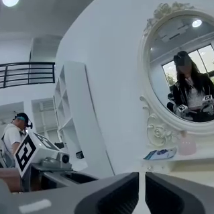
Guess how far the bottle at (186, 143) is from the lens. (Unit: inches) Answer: 11.5in
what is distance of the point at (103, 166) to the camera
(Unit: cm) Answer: 98.7cm
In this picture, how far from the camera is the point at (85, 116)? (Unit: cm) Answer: 109.6cm
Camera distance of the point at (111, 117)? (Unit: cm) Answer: 89.6cm
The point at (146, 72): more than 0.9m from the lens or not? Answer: no
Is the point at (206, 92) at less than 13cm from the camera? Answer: no
